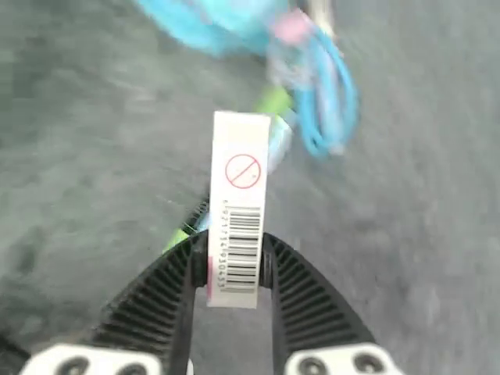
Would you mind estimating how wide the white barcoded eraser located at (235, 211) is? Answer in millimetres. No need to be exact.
18 mm
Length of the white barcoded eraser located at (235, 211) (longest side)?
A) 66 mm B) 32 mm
A
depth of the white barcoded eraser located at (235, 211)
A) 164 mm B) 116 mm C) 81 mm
B
